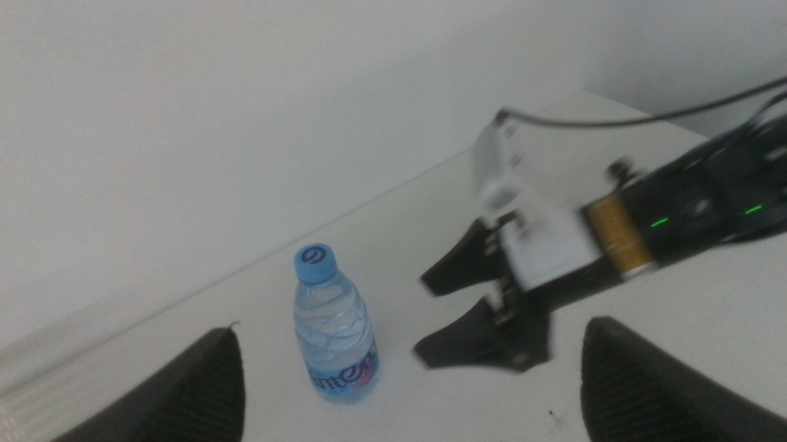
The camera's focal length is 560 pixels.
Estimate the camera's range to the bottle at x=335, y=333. About 44.8 centimeters from the camera.
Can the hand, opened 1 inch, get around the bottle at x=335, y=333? Nope.
